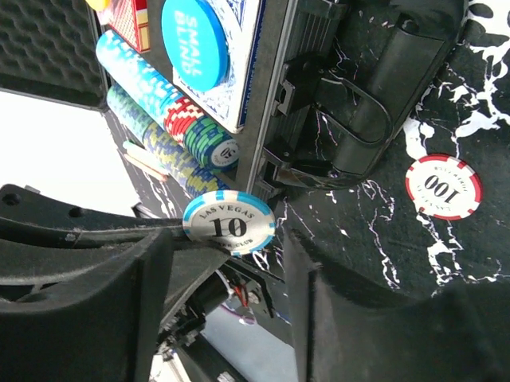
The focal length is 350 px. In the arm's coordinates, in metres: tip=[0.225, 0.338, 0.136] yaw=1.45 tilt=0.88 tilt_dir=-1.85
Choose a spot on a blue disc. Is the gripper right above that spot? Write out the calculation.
Blue disc: at (193, 32)
Where the gripper would land: (233, 231)
Gap right in the picture ≈ -0.076 m
Gap up in the picture ≈ 0.056 m
Picture right, in the arm's axes = (cos(yaw), sin(yaw)) = (cos(1.45), sin(1.45)) = (0.121, 0.993)
Picture up, in the arm's axes = (-sin(yaw), cos(yaw)) = (-0.993, 0.121)
Move = gap right × picture right + gap up × picture up = -0.076 × (0.121, 0.993) + 0.056 × (-0.993, 0.121) = (-0.065, -0.069) m
Goal = tip + move = (0.225, 0.338) + (-0.065, -0.069) = (0.160, 0.269) m
Length of the move = √((-0.065)² + (-0.069)²) = 0.095 m
Lined up (within 0.02 m)? 0.095 ≥ 0.02, so no
